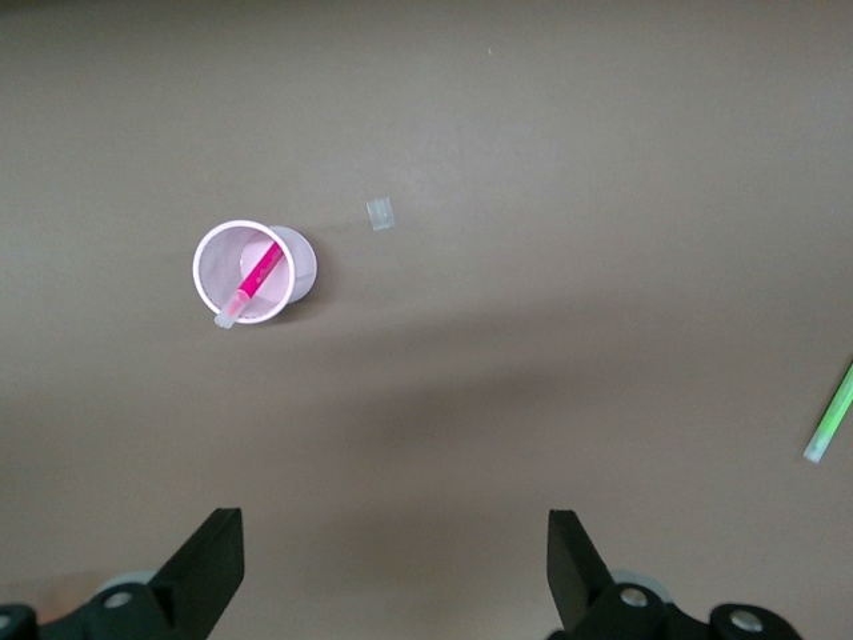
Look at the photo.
The TCP must translate sideways to align with the small white scrap at (380, 212), by 41 mm left.
To line the gripper up with the pink marker at (247, 290), it needs to move 152 mm left.
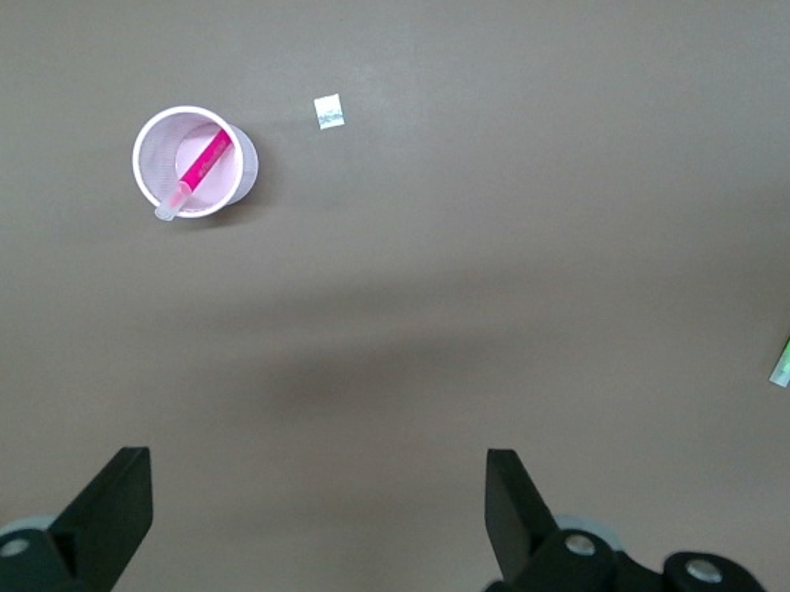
The TCP must translate sideways to align with the pink marker at (192, 179), by 126 mm left.
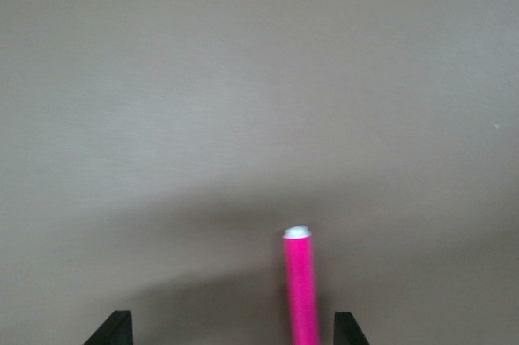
The TCP must translate sideways to align with the pink marker at (297, 237), by 36 mm right.
